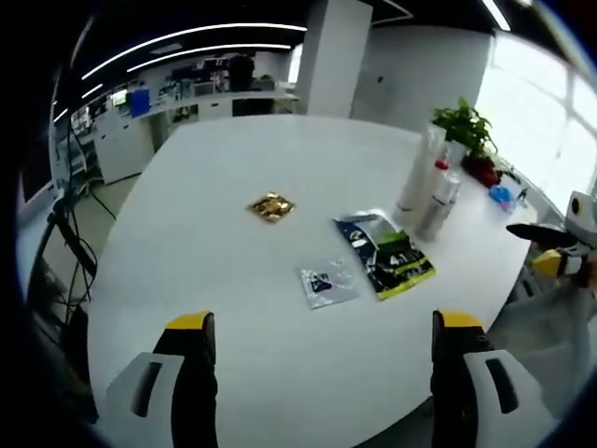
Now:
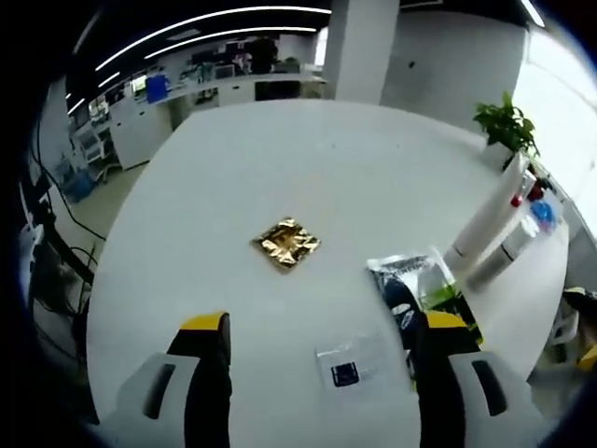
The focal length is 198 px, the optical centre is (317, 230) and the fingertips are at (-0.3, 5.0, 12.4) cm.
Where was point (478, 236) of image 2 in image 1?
[412, 192]
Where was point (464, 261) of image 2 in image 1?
[407, 215]
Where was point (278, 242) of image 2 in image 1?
[266, 206]
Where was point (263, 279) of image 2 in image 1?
[256, 228]
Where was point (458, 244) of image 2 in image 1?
[399, 201]
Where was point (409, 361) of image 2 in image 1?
[370, 276]
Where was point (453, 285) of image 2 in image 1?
[401, 232]
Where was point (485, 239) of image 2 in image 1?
[420, 195]
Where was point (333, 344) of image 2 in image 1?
[310, 265]
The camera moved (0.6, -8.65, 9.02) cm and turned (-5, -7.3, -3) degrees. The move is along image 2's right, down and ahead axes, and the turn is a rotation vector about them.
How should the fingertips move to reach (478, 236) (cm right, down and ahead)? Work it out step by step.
Same point in image 1: (412, 192)
Lens distortion: too large to triangulate
Depth ≈ 18.0 cm
Right of the camera ≈ 19.3 cm
Down from the camera ≈ 0.8 cm
Offset = (right, down, depth) − fingertips = (19.3, 0.8, 18.0) − (-0.3, 5.0, 12.4) = (19.6, -4.2, 5.6) cm
Between the fingers? no
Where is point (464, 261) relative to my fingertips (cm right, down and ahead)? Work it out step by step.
Same point in image 1: (407, 215)
Lens distortion: too large to triangulate
Depth ≈ 21.3 cm
Right of the camera ≈ 19.9 cm
Down from the camera ≈ 4.3 cm
Offset = (right, down, depth) − fingertips = (19.9, 4.3, 21.3) − (-0.3, 5.0, 12.4) = (20.2, -0.7, 8.9) cm
Between the fingers? no
